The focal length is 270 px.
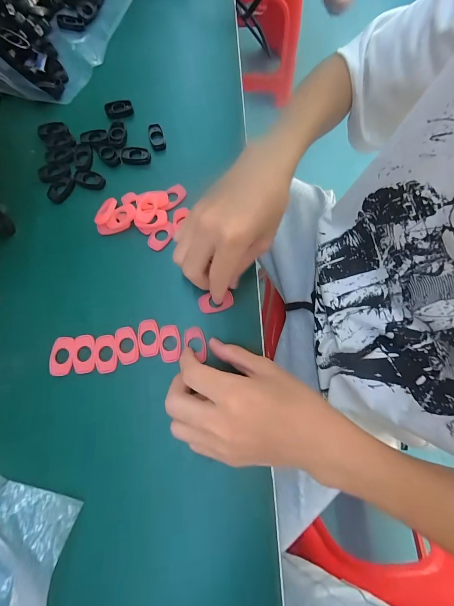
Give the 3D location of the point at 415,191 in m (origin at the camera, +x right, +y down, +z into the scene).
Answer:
(0.188, -0.115, 0.253)

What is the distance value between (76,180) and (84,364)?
0.19m

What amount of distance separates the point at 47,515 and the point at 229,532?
0.664ft

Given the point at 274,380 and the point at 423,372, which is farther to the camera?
the point at 423,372

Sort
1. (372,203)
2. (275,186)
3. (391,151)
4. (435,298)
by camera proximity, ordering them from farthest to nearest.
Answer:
(372,203)
(435,298)
(391,151)
(275,186)

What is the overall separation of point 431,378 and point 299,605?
36.5 centimetres

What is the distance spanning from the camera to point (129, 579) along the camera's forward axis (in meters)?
0.29

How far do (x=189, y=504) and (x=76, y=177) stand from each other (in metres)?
0.39

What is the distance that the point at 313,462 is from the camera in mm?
200

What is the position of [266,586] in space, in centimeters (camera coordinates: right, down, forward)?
(3.8, 26.5, 29.8)

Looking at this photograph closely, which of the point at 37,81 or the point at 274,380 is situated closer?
the point at 274,380

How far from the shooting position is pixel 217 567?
30.9 cm

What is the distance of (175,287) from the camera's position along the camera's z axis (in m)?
0.26

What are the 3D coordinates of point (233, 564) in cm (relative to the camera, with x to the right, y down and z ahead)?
(0.7, 25.7, 31.2)

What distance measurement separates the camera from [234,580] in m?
0.30

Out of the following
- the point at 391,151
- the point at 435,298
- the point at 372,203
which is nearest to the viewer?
the point at 391,151

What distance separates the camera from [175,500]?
35.2 centimetres

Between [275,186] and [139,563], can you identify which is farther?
[139,563]

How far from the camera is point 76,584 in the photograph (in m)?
0.28

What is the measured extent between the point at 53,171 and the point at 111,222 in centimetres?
9.5

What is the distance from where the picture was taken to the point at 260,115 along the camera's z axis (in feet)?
4.21

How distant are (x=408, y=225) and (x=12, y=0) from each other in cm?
53.5

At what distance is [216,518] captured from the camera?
0.34 meters
